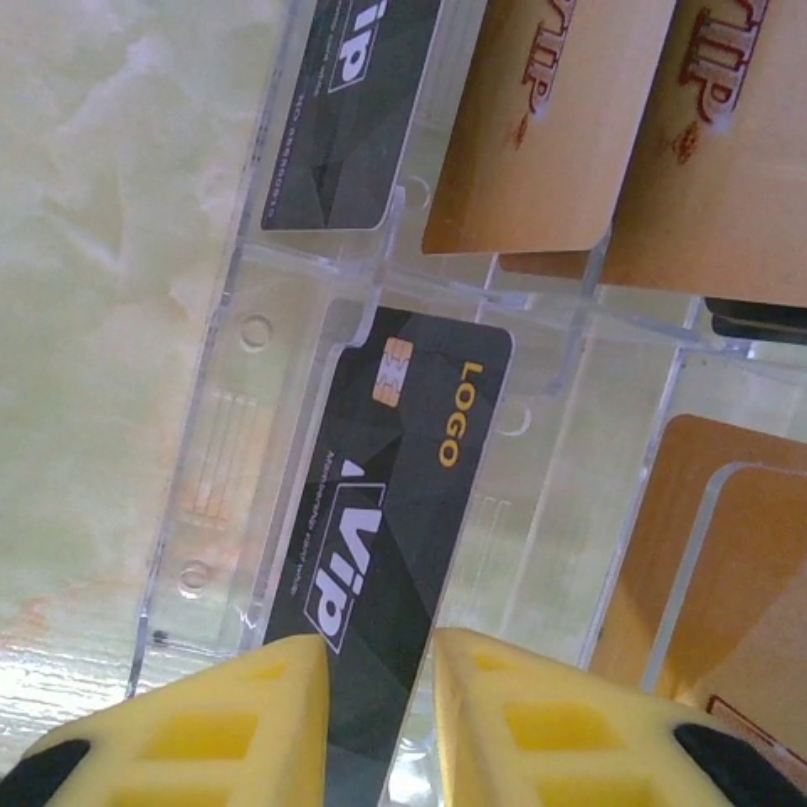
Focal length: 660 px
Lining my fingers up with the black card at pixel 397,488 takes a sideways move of 0.3 centimeters right.
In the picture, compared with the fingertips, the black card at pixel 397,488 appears higher.
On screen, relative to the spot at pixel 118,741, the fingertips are higher.
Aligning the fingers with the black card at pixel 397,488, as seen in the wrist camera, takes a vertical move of 1.3 centimeters up.
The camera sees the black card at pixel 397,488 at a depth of 10.9 centimeters.
